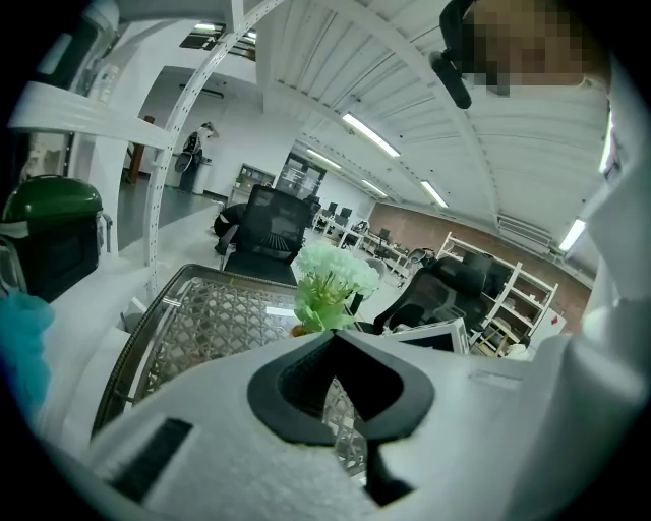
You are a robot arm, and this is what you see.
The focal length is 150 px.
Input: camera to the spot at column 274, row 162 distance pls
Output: 335.7 cm
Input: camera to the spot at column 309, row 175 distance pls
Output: 451.2 cm
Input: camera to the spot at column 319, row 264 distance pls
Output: 19.5 cm
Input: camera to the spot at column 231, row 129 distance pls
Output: 255.8 cm
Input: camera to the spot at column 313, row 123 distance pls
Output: 304.7 cm
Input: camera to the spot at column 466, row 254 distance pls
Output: 302.0 cm
